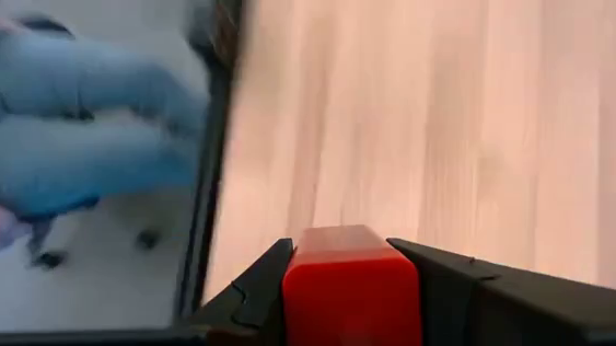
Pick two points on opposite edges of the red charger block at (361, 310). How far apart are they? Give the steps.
Physical span ≈ 2.9 cm
Edge pixels: (285, 315), (419, 308)
Span in pixels = √((419 − 285)² + (315 − 308)²) = 134 px
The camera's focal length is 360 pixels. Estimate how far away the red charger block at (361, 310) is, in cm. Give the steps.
Depth = focal length × physical span ÷ span in pixels = 360 × 2.9 ÷ 134 = 7.8 cm
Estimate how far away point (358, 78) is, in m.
0.348
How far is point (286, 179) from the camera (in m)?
0.341
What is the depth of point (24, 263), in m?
1.155
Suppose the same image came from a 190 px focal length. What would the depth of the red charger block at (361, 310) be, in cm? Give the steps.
Depth = focal length × physical span ÷ span in pixels = 190 × 2.9 ÷ 134 = 4.1 cm
